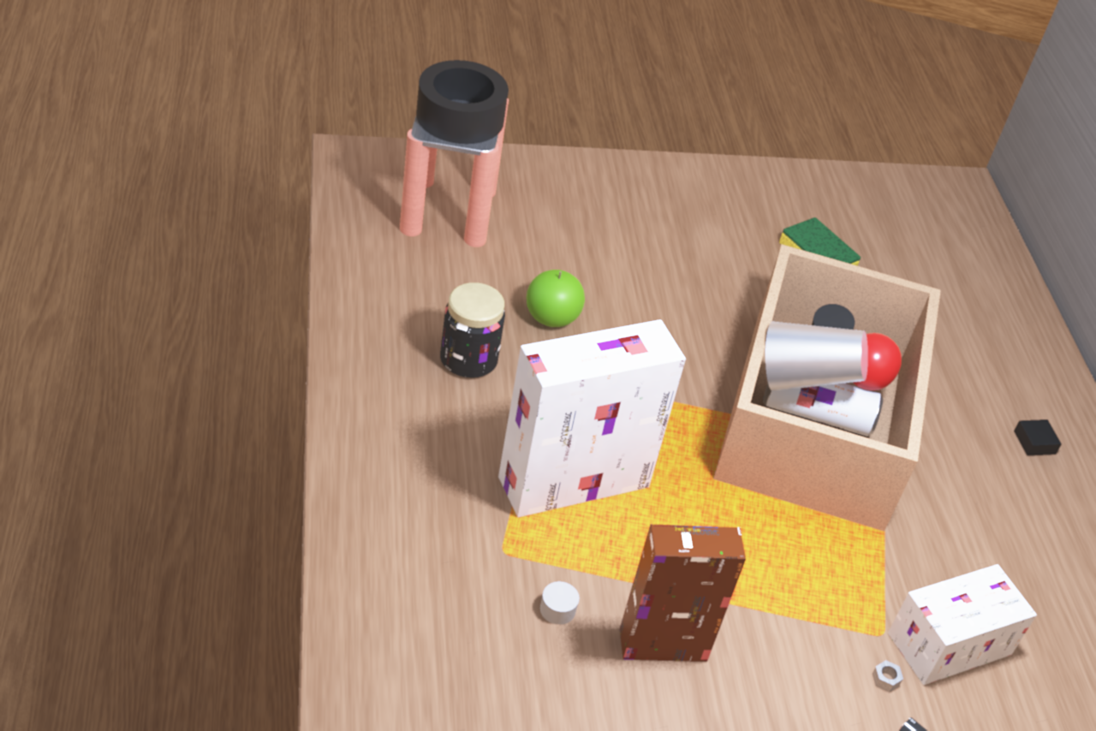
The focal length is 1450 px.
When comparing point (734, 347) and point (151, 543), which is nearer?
point (734, 347)

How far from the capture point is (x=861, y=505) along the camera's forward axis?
1.617 metres

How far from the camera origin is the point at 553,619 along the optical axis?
147.9 centimetres

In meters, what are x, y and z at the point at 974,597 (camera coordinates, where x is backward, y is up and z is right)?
(-1.489, -0.238, 0.439)

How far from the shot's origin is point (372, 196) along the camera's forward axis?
1.932 meters

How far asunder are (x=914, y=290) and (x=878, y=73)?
1953 millimetres

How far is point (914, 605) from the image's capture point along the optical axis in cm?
147.8

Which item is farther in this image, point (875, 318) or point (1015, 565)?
point (875, 318)

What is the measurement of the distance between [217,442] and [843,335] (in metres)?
1.216

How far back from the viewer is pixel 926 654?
1.476 meters

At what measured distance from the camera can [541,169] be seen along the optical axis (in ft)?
6.641

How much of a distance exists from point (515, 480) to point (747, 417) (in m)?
0.262

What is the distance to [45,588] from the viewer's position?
2.195 metres

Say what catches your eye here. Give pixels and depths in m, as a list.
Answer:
- box (681, 592): 1.387 m

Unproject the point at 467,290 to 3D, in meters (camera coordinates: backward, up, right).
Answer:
(-1.679, 0.087, -0.093)

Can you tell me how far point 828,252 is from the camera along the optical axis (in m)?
1.939

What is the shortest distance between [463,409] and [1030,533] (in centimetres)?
66.7

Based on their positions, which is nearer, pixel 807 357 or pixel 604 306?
pixel 807 357
